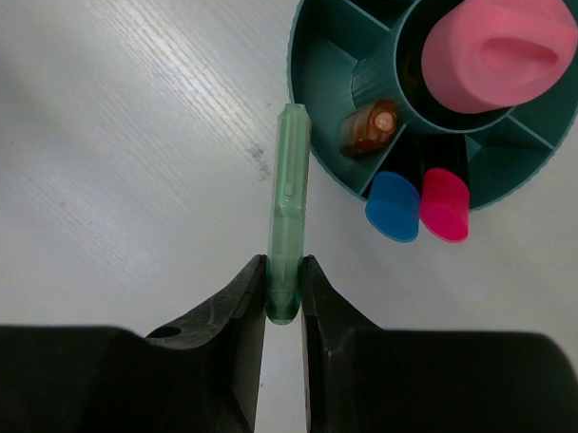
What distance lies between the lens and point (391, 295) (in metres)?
0.301

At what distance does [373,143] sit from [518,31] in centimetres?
7.6

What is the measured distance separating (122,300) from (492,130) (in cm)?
29.0

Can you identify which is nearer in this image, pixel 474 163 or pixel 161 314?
pixel 474 163

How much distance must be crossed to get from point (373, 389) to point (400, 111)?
15.9 cm

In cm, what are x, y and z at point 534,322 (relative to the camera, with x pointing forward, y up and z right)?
(30.9, -9.0, 20.9)

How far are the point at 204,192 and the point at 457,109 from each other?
189 mm

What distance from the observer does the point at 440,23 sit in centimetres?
13.6

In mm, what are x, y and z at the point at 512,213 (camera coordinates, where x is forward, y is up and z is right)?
(289, 3, 177)

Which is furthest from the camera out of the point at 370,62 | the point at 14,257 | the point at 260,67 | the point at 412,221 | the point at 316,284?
the point at 14,257

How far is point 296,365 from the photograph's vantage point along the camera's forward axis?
312 millimetres

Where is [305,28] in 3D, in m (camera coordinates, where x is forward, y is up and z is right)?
(0.204, 0.104, 0.009)

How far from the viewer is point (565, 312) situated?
1.008 ft

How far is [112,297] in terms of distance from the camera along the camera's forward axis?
0.297m

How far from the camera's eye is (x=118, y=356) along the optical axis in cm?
3.4

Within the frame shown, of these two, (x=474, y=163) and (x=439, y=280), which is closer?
(x=474, y=163)

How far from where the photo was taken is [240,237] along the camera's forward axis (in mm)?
289

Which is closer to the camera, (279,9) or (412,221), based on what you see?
(412,221)

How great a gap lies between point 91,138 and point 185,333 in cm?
24.7

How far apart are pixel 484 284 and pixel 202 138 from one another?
0.252 m

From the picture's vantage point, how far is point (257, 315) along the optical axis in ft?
0.348

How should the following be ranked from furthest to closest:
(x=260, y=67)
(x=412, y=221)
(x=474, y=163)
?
(x=260, y=67)
(x=474, y=163)
(x=412, y=221)

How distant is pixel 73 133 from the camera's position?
271 millimetres
